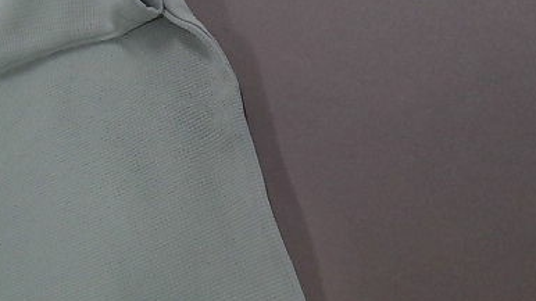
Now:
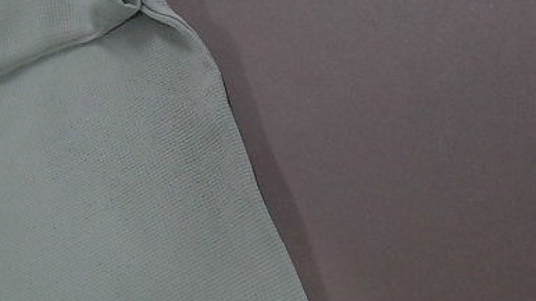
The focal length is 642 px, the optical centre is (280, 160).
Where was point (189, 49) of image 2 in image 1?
[208, 57]
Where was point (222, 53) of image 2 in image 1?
[242, 63]
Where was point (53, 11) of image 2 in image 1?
[73, 6]
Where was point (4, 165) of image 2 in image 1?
[16, 157]
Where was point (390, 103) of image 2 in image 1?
[407, 129]
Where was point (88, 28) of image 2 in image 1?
[108, 27]
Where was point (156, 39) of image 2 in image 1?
[175, 44]
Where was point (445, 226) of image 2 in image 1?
[452, 257]
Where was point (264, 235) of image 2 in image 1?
[272, 249]
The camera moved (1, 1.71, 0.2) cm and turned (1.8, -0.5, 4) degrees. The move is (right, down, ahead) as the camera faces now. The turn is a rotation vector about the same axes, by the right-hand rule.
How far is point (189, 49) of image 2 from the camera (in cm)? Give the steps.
Same point in image 1: (208, 57)
Lens distortion: small
Without the rotation = (208, 57) rotated by (-1.8, 0.5, -4) degrees = (208, 83)
Parallax in y = 83 - 49 = 34 px
Pixels from centre = 83 - 160 = -77 px
Depth = (focal length * move down - pixels from centre * move ahead) / parallax = (642 * 1.71 - (-77) * 0.2) / 34 = (1097.82 - (-15.4)) / 34 = 1113.22 / 34 = 32.7 cm
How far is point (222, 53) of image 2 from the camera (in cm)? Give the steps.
Same point in image 1: (242, 63)
Lens distortion: small
Without the rotation = (242, 63) rotated by (-1.8, 0.5, -4) degrees = (242, 86)
Parallax in y = 86 - 53 = 33 px
Pixels from centre = 86 - 160 = -74 px
Depth = (focal length * move down - pixels from centre * move ahead) / parallax = (642 * 1.71 - (-74) * 0.2) / 33 = (1097.82 - (-14.8)) / 33 = 1112.62 / 33 = 33.7 cm
